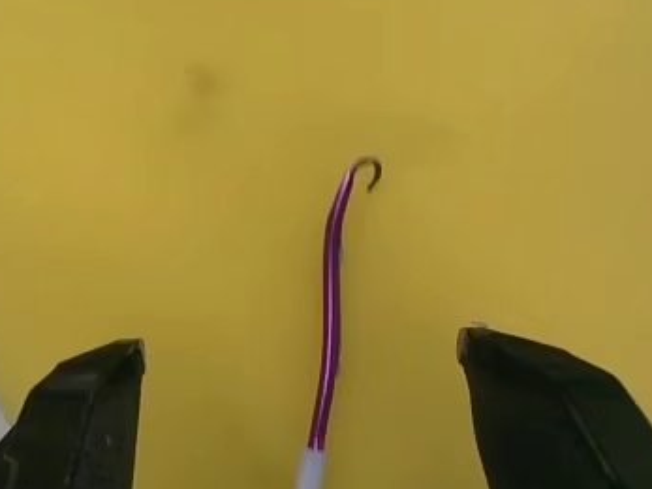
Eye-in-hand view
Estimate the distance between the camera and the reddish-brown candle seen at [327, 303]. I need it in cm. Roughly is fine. About 12 centimeters
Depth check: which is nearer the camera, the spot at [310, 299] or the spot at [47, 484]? The spot at [47, 484]
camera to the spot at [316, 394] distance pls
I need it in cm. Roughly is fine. About 12 centimeters
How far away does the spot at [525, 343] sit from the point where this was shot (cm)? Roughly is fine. About 9 centimeters
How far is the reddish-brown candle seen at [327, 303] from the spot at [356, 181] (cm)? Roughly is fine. About 2 centimeters
